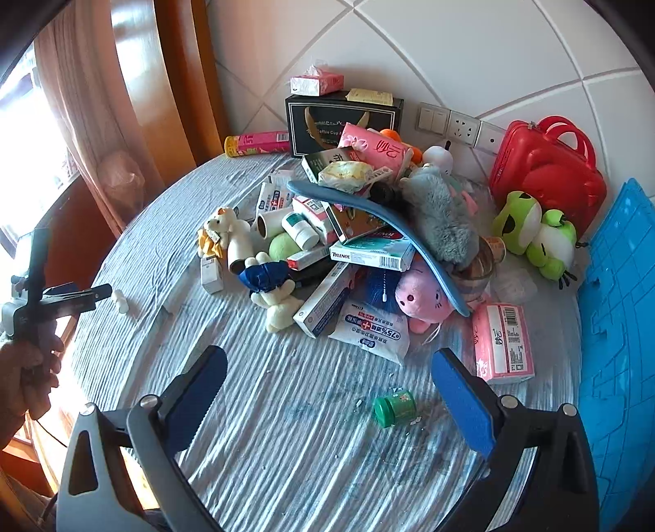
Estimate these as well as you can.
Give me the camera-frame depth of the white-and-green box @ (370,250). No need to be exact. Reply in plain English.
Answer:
Close to 322 mm.
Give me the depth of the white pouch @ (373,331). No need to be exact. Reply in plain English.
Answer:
Close to 338 mm.
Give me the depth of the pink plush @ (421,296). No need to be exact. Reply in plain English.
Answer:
Close to 292 mm.
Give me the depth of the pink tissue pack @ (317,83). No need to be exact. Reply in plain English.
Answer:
Close to 450 mm.
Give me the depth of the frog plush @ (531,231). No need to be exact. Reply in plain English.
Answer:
Close to 378 mm.
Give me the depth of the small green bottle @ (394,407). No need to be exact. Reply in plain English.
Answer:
Close to 262 mm.
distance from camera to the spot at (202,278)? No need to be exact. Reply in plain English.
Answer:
The depth is 389 mm.
